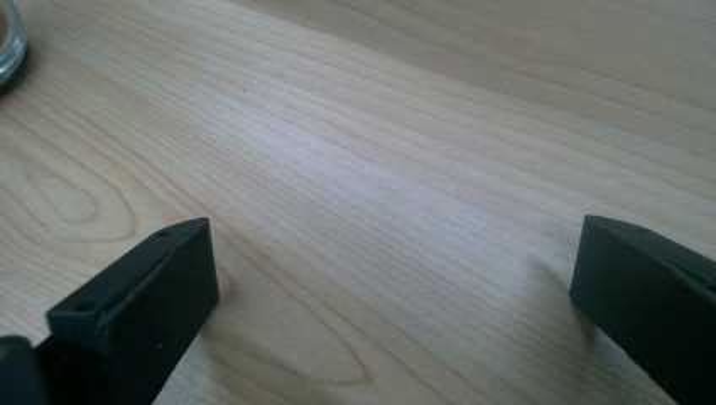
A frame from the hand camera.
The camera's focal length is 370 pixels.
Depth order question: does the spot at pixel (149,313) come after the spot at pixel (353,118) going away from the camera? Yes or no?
no
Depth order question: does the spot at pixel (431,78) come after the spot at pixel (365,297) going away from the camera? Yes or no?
yes
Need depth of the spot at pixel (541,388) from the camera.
0.09m
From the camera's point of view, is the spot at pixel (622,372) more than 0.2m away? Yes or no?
no
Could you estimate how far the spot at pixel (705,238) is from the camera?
0.11m
